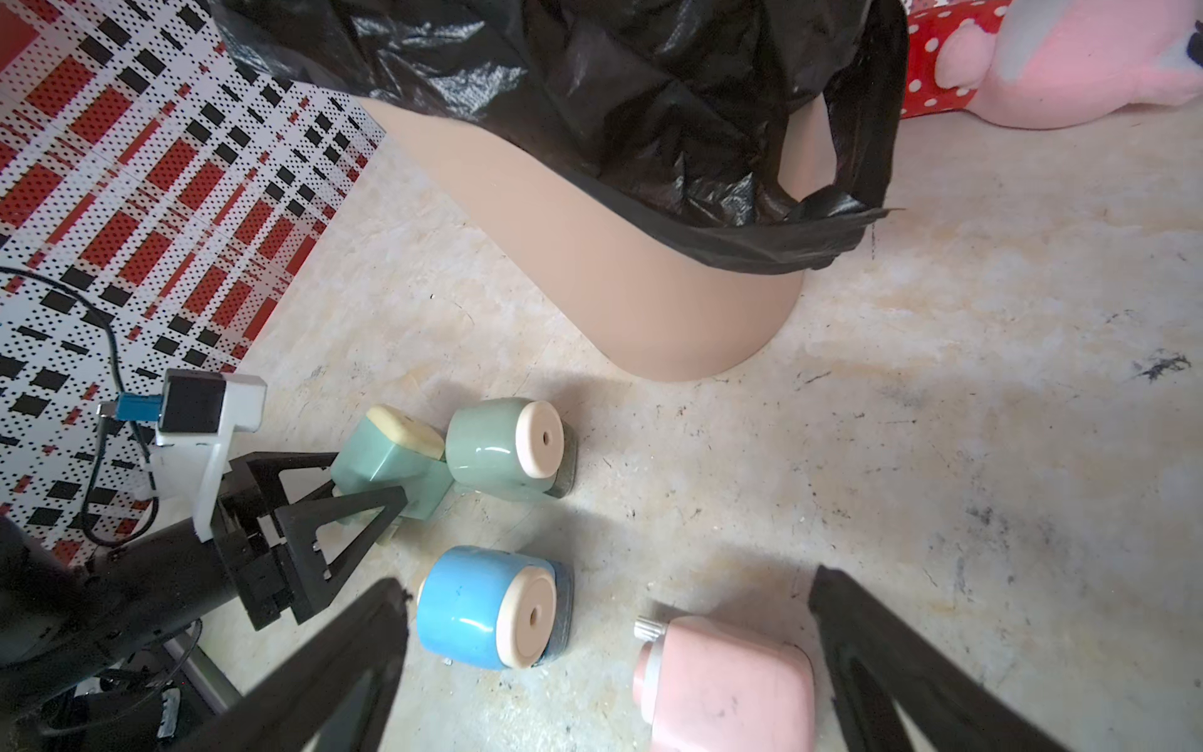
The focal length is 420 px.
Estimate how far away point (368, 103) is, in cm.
14.4
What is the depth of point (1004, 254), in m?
0.287
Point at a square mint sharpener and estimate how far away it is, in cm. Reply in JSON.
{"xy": [385, 454], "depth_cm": 31.8}
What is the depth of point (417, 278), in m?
0.532
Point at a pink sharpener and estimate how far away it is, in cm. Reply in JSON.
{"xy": [723, 684], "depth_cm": 18.4}
